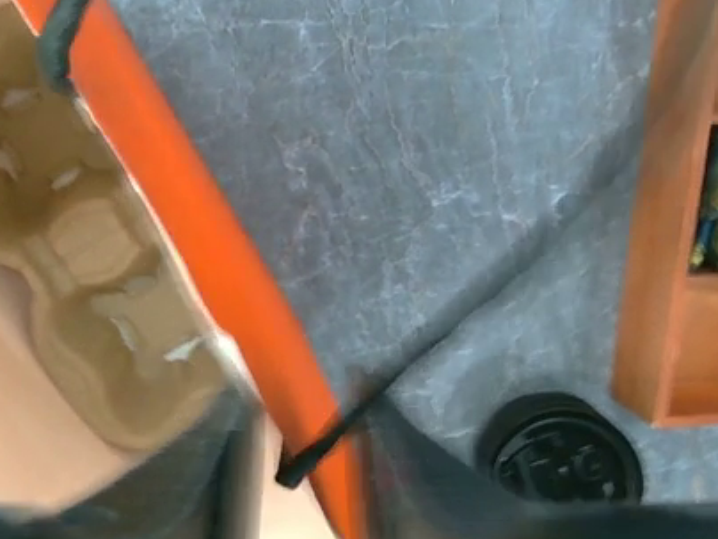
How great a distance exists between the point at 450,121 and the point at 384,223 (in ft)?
0.217

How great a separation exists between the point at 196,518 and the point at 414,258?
1.099 feet

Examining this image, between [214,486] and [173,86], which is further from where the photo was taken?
[173,86]

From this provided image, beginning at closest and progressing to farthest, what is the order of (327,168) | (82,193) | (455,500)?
(455,500) → (82,193) → (327,168)

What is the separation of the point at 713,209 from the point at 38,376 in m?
0.373

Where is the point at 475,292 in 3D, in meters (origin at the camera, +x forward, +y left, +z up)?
(0.417, -0.068, -0.014)

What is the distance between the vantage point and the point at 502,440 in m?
0.406

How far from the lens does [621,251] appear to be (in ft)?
1.417

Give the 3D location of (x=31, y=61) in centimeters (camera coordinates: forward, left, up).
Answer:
(33.2, 16.0, 10.2)

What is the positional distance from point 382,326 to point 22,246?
0.202 meters

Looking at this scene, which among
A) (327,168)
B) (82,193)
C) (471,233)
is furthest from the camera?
(471,233)

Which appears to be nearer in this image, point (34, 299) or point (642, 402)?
point (34, 299)

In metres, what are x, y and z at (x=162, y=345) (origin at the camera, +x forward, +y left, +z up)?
(0.382, 0.110, -0.043)

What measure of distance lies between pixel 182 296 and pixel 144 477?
0.978 feet

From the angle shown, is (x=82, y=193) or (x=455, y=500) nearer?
(x=455, y=500)

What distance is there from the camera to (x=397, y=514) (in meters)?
0.079

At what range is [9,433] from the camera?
369 millimetres

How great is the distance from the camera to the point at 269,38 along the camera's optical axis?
14.17 inches

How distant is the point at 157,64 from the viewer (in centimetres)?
35.1

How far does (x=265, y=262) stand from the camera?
1.261 feet

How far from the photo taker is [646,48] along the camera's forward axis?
1.336 feet

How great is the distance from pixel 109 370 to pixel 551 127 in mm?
284

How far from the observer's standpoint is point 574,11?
1.290 feet
